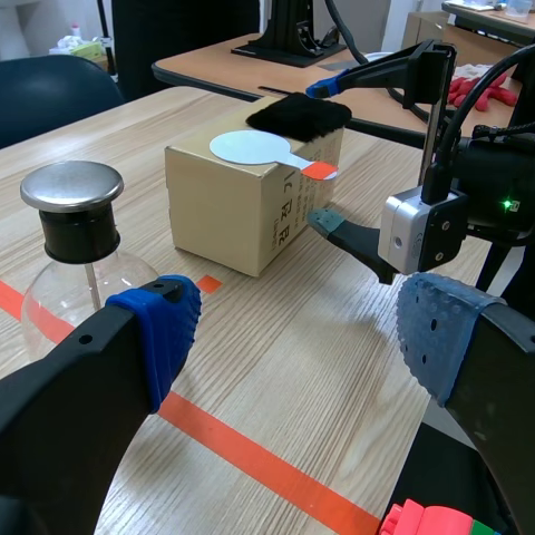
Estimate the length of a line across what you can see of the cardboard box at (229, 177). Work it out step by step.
Real span ~ 13.3 cm
Opposite edges: (194, 133), (285, 247)
Span in pixels = sqrt((285 - 194)**2 + (247 - 133)**2) = 146 px
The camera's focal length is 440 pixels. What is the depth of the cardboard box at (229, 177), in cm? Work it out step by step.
Depth = focal length * real span / span in pixels = 440 * 13.3 / 146 = 40.1 cm
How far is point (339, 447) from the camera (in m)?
0.286
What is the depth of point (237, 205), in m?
0.364
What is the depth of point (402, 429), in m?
0.298
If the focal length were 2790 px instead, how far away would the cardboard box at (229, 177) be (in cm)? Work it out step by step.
Depth = focal length * real span / span in pixels = 2790 * 13.3 / 146 = 254.2 cm
